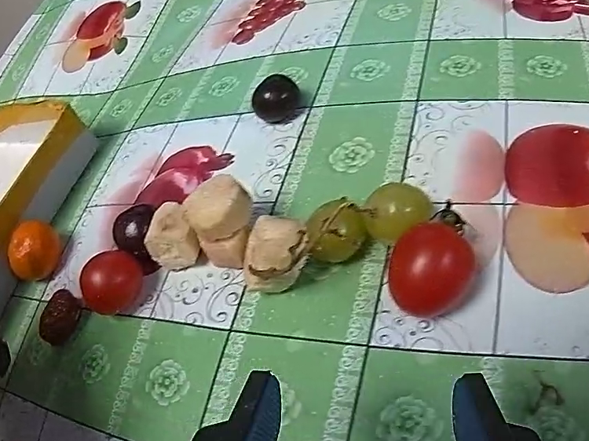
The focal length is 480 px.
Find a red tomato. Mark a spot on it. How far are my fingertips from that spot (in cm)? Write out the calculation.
Where the fingertips would meet: at (367, 393), depth: about 12.9 cm
Red tomato: at (430, 260), depth: about 16.4 cm
Forward = object depth - fingertip depth = 16.4 - 12.9 = 3.5 cm
Right of the fingertips: about 2.2 cm
Down from the fingertips: about -3.6 cm
Distance = sqrt(forward^2 + right^2 + down^2) = sqrt(3.5^2 + 2.2^2 + (-3.6)^2) = 5.5 cm
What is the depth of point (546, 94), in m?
0.229
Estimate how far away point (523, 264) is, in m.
0.183
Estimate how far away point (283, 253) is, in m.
0.184
